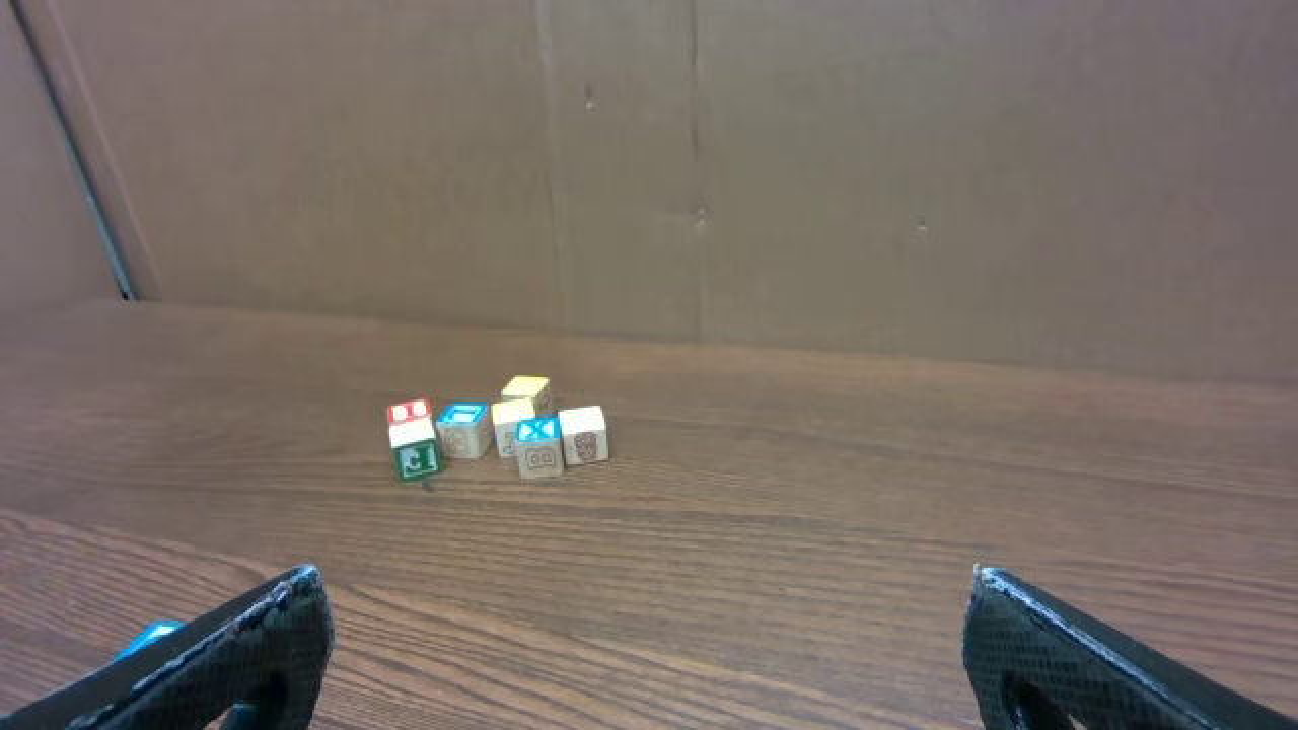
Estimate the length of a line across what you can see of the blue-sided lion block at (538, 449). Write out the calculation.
Actual size ≈ 4.0 cm
Opposite edges: (536, 419), (541, 478)
Size in pixels = √((541 - 536)² + (478 - 419)²) = 59 px
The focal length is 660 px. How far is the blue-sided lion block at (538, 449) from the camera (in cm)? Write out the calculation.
Distance from the camera = focal length × actual size / size in pixels = 660 × 4.0 / 59 = 44.7 cm
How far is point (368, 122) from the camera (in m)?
0.69
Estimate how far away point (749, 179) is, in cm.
58.5
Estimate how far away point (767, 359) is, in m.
0.61
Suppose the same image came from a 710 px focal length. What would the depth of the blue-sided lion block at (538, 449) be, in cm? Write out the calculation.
Distance from the camera = focal length × actual size / size in pixels = 710 × 4.0 / 59 = 48.1 cm
